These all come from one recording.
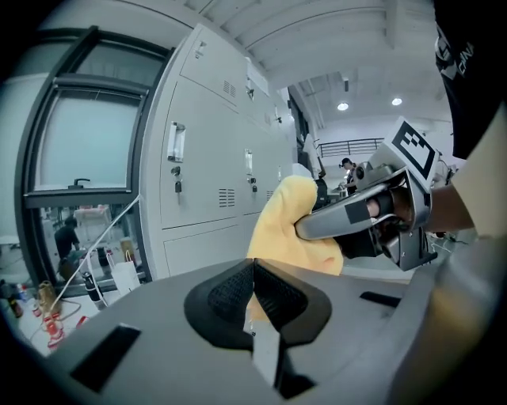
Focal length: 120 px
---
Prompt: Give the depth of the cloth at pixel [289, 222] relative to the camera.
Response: around 5.0 inches

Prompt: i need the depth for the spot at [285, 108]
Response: around 34.3 inches

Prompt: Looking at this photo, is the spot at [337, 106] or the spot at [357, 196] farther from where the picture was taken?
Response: the spot at [337, 106]

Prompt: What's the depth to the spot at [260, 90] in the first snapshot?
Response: around 22.3 inches

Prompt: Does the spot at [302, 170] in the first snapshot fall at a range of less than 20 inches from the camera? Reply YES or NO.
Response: NO

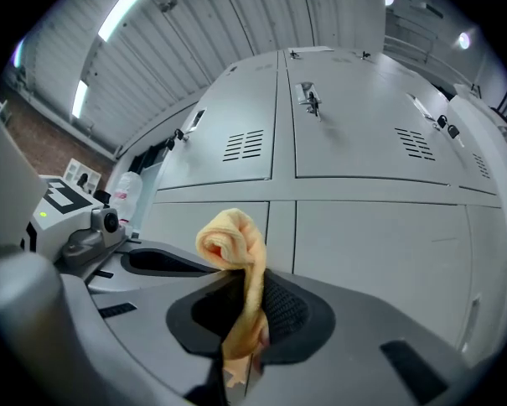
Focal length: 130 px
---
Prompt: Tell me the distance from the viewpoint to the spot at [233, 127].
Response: around 8.9 inches

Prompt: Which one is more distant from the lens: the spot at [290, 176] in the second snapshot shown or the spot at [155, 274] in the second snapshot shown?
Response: the spot at [290, 176] in the second snapshot shown

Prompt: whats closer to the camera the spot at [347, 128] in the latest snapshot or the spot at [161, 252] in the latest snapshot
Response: the spot at [161, 252] in the latest snapshot

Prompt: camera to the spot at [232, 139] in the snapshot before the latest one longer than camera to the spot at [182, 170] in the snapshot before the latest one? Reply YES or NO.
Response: YES

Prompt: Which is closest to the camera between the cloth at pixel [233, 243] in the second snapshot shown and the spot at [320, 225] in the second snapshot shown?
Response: the cloth at pixel [233, 243] in the second snapshot shown

